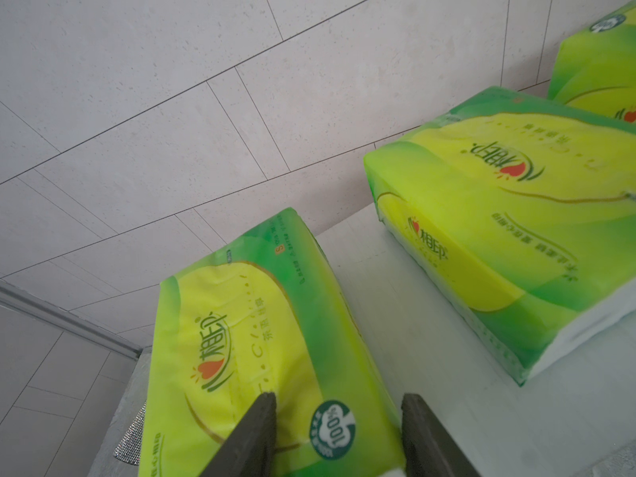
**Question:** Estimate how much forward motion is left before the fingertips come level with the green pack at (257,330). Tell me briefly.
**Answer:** Something like 2.9 centimetres.

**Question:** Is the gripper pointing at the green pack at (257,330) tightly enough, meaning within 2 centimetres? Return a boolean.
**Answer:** false

